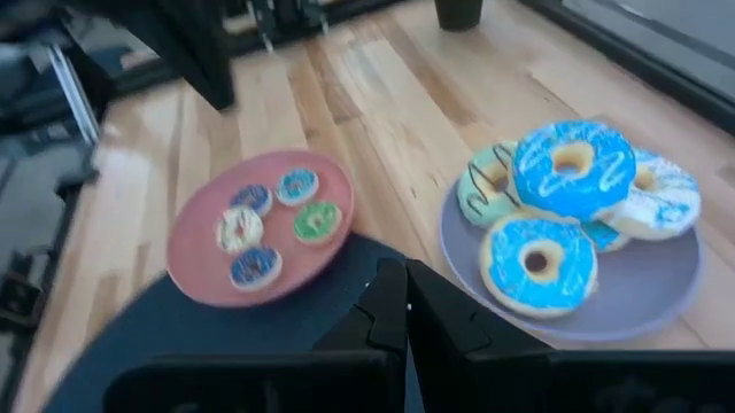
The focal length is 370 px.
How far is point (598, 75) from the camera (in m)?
0.46
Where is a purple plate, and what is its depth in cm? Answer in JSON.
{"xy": [643, 301], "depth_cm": 28.0}
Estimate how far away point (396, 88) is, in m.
0.53
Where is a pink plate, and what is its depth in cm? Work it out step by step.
Position in the image: (188, 248)
Endpoints: (177, 285), (345, 173)
Size in pixels = √((345 − 177)² + (285 − 173)²) = 202 px
True size ≈ 19.5 cm
Depth = focal length × true size ÷ size in pixels = 370 × 19.5 ÷ 202 = 35.7 cm
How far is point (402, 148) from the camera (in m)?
0.45
